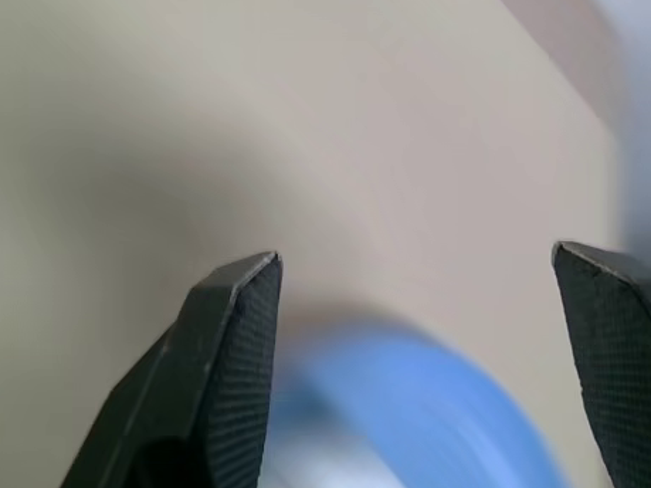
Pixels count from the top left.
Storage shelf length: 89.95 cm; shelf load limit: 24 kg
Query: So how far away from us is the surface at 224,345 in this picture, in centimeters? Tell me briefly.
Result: The camera is 7.0 cm from the surface at 224,345.
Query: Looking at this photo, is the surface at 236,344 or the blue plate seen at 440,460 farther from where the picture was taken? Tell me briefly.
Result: The blue plate seen at 440,460, by depth.
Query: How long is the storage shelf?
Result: The storage shelf is 89.95 cm long.
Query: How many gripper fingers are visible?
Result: Two gripper fingers are visible.
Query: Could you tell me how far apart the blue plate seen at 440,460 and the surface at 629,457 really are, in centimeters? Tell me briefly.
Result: I'd say 15.3 cm.
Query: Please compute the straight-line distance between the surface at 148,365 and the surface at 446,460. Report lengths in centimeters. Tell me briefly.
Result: Straight line: 17.8 cm.
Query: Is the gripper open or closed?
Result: The gripper is open.
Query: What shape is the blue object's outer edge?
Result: Its visible outer edge is curved, like part of a circle.
